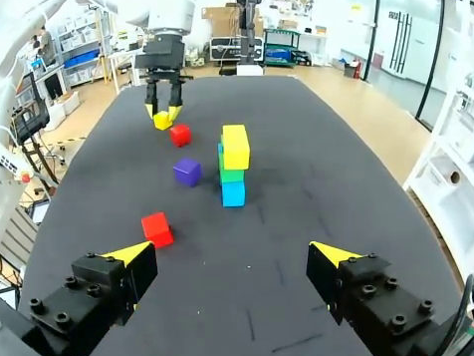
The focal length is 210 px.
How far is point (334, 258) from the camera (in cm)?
7.9
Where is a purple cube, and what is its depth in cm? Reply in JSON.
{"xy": [187, 169], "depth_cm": 31.1}
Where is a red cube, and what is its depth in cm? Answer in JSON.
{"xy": [156, 228], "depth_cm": 23.0}
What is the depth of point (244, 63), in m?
2.48
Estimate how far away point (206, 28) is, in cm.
340.0
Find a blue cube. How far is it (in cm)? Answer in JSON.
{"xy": [234, 192], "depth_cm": 28.8}
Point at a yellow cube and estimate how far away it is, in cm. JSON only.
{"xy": [234, 134], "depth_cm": 27.5}
